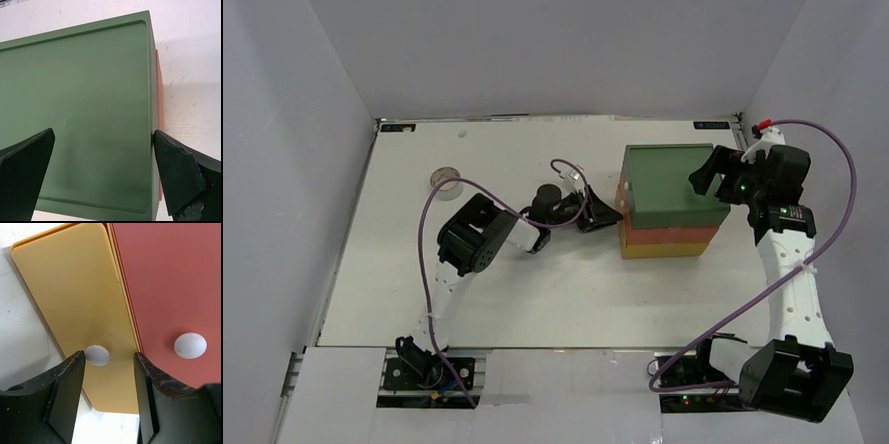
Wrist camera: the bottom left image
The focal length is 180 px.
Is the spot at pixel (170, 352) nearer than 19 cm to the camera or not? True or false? True.
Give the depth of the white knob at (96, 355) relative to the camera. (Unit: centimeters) It's about 14.2 cm away.
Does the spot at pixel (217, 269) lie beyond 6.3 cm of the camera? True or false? True.
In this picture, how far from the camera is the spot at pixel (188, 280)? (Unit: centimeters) Depth: 10.3 cm.
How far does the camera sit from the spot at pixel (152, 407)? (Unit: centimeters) The spot at pixel (152, 407) sits about 7.4 cm away.
